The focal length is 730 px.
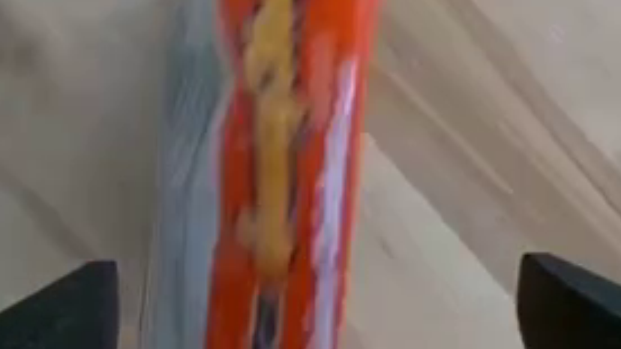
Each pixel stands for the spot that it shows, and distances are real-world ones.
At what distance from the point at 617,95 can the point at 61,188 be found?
0.592 ft

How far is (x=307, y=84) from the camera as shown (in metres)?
0.12

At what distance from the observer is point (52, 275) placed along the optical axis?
0.730 feet

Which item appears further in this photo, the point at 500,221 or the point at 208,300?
the point at 500,221

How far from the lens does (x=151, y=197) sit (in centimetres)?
22.5

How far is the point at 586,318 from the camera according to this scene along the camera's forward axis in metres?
0.09

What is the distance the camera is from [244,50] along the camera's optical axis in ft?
0.39

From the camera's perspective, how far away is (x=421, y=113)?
0.774 ft

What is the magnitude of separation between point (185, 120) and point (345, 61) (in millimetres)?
32

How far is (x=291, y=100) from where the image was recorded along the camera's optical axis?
12.0 cm

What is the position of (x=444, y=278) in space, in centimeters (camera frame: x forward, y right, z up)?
(24.1, 4.3, -3.3)

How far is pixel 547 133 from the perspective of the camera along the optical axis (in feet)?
0.80

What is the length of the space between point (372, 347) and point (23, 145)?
127mm

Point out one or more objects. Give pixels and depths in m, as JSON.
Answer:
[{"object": "packet", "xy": [277, 140], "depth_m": 0.121}]

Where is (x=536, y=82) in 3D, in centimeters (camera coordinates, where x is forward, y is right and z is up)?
(24.1, 7.2, 3.0)

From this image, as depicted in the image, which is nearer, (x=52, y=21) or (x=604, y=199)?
(x=52, y=21)

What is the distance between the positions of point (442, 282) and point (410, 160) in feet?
0.13

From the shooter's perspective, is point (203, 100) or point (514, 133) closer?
point (203, 100)
